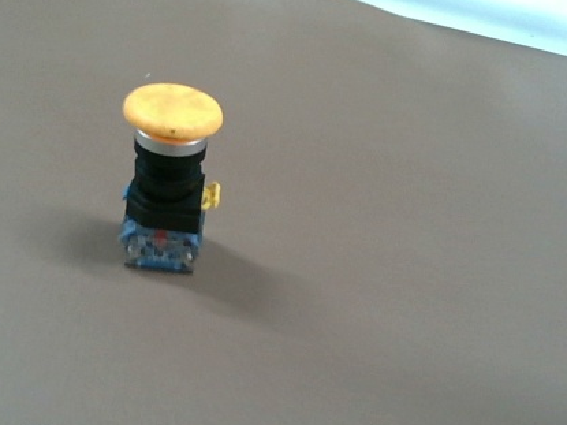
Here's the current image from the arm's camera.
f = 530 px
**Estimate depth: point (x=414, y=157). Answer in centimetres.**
36.0 cm.

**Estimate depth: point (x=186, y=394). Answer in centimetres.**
18.6 cm.

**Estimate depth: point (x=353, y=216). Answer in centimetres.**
29.5 cm.

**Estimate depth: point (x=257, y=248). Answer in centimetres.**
25.8 cm.

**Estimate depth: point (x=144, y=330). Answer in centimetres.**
20.5 cm.

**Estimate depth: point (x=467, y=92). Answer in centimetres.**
46.8 cm.

